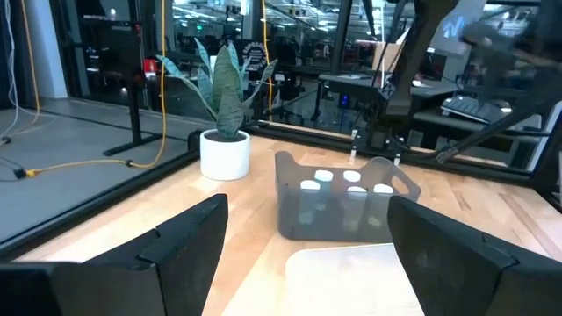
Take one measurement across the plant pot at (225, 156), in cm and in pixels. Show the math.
Real size ≈ 9.5 cm
Opposite edges: (200, 154), (249, 154)
Size in pixels = 249 − 200 = 49 px
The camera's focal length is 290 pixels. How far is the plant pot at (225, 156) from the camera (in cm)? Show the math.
Distance from the camera = focal length × real size / size in pixels = 290 × 9.5 / 49 = 56.2 cm
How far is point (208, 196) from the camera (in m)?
0.484
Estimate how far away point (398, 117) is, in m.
0.665
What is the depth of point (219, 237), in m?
0.097
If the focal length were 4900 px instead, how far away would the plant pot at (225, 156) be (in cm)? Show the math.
Distance from the camera = focal length × real size / size in pixels = 4900 × 9.5 / 49 = 950.0 cm
